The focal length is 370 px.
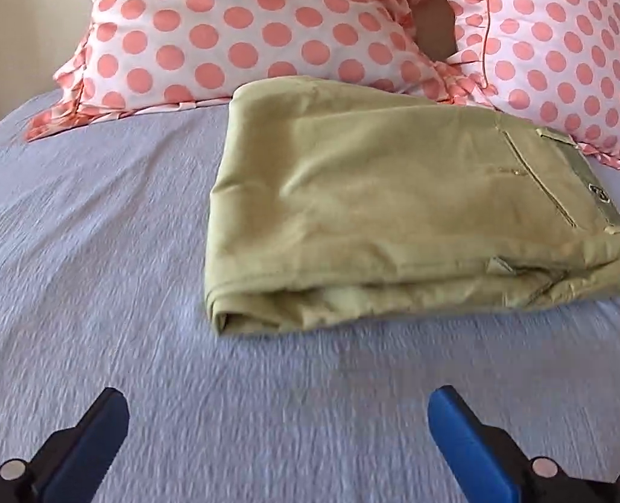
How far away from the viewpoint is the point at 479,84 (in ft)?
1.339

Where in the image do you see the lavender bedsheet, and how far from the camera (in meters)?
(40, 270), 0.164 meters

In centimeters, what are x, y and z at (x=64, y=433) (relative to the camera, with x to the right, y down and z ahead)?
(-6.1, 4.4, 6.9)

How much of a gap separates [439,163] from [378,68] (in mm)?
172

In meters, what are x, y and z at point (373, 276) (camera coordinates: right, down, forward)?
(0.025, 0.010, 0.142)

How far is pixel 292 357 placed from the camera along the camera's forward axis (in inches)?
5.70

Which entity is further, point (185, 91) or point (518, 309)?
point (185, 91)

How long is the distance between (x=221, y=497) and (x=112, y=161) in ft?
0.833

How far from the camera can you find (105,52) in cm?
30.1

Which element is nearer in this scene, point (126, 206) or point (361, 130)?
point (126, 206)

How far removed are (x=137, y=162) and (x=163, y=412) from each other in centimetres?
19.9

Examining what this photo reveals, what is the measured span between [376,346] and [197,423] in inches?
3.13

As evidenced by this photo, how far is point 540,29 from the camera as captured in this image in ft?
1.080

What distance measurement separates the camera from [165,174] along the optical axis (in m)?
0.245

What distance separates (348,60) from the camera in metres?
0.346

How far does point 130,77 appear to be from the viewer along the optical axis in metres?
0.311

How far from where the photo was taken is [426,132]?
0.863 feet

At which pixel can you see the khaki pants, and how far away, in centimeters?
(408, 210), 18.7 centimeters

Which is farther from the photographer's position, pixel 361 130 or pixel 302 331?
pixel 361 130
